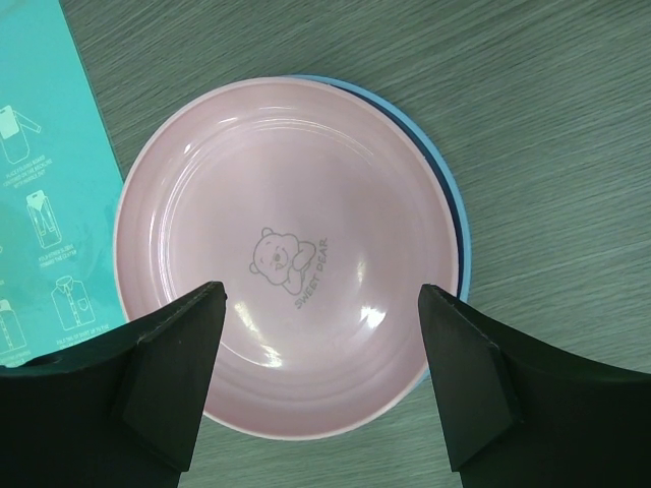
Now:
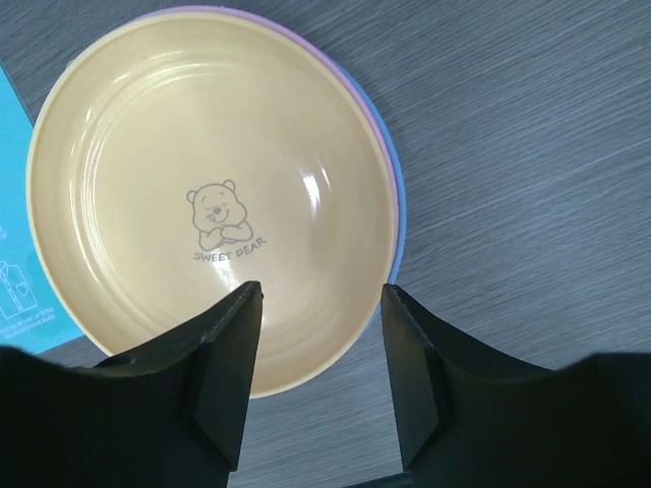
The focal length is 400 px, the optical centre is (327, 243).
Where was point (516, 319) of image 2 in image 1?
hidden
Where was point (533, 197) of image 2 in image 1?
[600, 265]
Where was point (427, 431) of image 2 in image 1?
on the gripper
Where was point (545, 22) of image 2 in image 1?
[624, 93]
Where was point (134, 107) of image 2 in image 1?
[212, 147]
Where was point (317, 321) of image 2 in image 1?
[368, 370]
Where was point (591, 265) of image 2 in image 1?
out of view
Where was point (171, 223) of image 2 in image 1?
[233, 258]
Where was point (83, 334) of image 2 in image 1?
hidden
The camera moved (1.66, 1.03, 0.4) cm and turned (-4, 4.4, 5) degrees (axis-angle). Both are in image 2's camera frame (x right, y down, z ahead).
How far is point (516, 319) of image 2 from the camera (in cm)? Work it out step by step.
In image 1: hidden, so can't triangulate
Depth ≈ 23.8 cm
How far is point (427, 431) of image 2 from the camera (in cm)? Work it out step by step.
In image 1: it moves with the camera, so can't triangulate
Depth ≈ 7.9 cm
